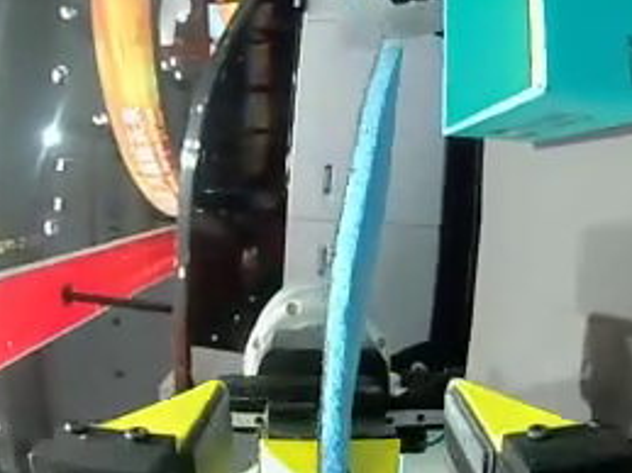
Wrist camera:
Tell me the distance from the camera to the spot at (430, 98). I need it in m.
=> In camera coordinates, the spot at (430, 98) has a depth of 2.6 meters.
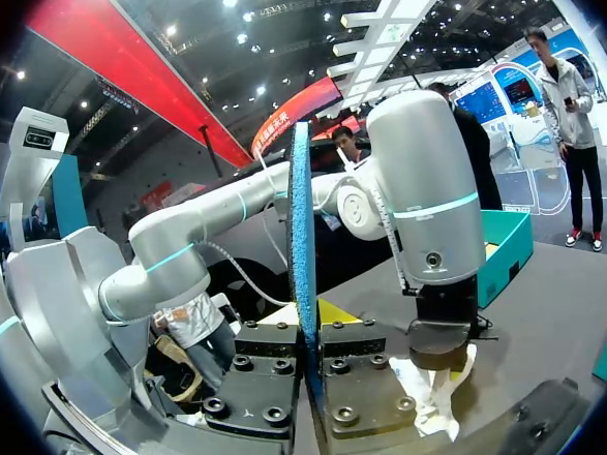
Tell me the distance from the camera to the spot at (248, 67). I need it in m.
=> In camera coordinates, the spot at (248, 67) has a depth of 4.4 meters.
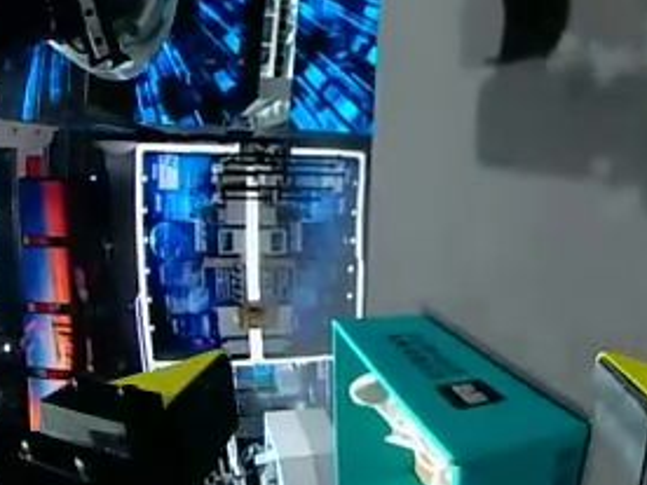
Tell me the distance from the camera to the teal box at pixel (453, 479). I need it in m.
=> In camera coordinates, the teal box at pixel (453, 479) has a depth of 0.4 meters.
